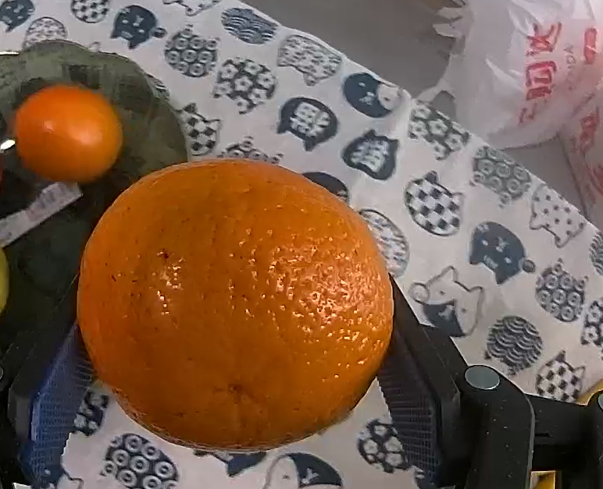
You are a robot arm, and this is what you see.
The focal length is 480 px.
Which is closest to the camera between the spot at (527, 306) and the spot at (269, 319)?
spot at (269, 319)
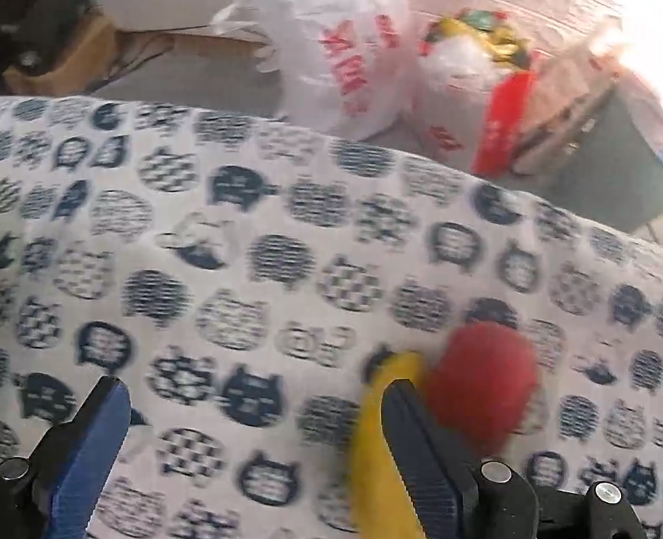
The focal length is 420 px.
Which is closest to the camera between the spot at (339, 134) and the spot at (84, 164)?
spot at (84, 164)
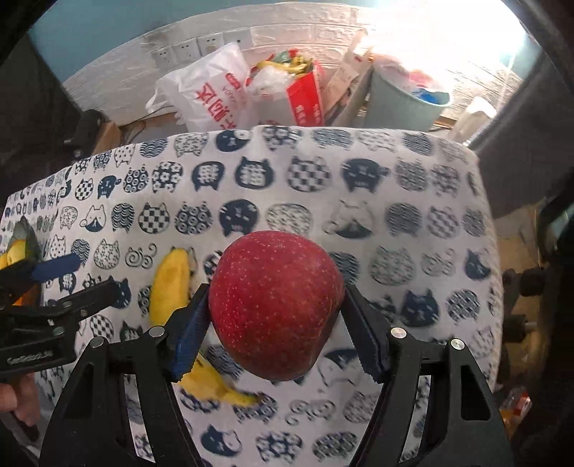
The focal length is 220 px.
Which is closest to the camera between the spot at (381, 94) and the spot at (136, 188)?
spot at (136, 188)
